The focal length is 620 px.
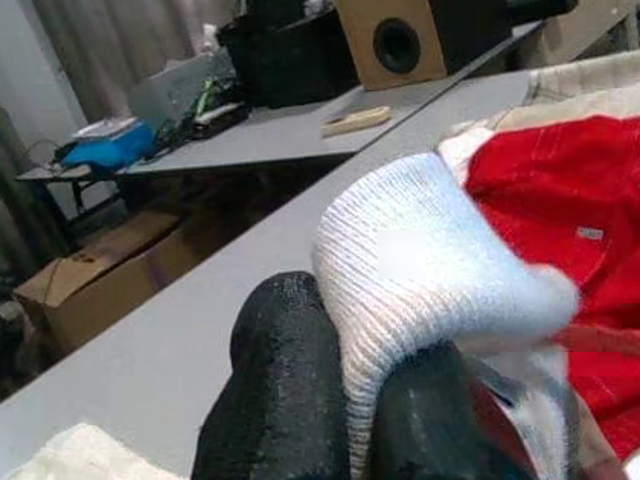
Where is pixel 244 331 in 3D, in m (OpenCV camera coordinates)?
(-0.009, 0.011, 0.073)

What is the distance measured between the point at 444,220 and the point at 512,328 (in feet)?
0.05

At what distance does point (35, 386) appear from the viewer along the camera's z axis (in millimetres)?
606

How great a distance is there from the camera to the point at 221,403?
6.4cm

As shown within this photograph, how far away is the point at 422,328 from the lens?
66mm

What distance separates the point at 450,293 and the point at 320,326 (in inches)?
0.58

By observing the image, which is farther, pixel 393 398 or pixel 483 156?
pixel 483 156

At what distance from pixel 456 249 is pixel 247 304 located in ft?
0.09

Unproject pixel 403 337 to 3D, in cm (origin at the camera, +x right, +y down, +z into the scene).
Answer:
(0.9, 1.0, 6.5)

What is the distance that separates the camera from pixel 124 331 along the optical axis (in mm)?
656

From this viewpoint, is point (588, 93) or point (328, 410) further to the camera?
point (588, 93)

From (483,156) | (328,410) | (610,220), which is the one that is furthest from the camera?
(483,156)

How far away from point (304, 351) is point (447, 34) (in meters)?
1.14

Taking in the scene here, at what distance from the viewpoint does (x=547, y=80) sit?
74.1cm

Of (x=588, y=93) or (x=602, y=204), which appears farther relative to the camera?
(x=588, y=93)

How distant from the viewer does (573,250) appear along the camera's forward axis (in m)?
0.45

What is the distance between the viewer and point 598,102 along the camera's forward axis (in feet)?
2.20

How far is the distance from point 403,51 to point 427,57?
0.182 ft

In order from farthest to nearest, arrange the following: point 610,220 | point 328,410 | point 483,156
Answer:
1. point 483,156
2. point 610,220
3. point 328,410

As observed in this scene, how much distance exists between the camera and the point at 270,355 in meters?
0.07

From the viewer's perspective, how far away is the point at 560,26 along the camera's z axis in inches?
52.35

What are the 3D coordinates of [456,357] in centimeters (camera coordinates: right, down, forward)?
(1.4, 1.3, 6.6)

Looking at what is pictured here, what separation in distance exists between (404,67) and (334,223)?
1163 millimetres
